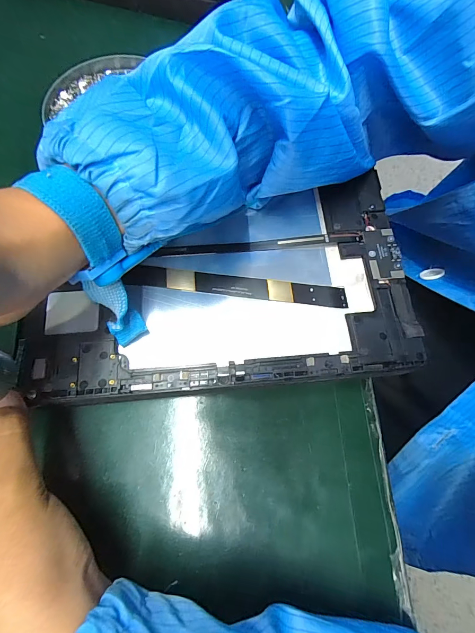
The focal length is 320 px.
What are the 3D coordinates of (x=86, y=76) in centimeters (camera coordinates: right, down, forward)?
(-12.8, -20.4, 27.2)

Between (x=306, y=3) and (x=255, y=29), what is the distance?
4.9 cm

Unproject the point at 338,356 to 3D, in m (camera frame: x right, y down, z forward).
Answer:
(0.060, 0.024, 0.191)

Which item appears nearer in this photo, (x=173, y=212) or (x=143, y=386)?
(x=173, y=212)

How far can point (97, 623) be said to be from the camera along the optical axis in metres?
0.113

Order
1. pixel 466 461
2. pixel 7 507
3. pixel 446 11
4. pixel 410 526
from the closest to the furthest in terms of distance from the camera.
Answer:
pixel 7 507
pixel 446 11
pixel 466 461
pixel 410 526

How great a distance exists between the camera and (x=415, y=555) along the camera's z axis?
362mm

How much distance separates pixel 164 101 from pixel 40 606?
212mm

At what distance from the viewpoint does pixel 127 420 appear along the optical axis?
0.199m

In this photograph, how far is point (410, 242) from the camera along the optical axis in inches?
13.15

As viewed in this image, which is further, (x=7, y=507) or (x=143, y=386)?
(x=143, y=386)

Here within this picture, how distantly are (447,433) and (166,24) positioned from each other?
0.465m

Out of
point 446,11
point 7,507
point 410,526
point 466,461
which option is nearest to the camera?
point 7,507

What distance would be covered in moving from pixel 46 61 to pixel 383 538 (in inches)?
18.78

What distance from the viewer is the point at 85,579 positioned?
127mm

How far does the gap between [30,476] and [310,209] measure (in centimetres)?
22.1

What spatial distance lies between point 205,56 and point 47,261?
0.374ft

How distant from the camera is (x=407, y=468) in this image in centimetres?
29.2

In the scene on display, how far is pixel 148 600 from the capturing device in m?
0.138

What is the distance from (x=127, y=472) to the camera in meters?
0.191

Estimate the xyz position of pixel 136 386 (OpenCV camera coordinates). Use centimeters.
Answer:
(-5.8, 4.0, 18.3)

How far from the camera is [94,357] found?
0.610 feet

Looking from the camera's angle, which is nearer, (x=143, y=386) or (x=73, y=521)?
(x=73, y=521)
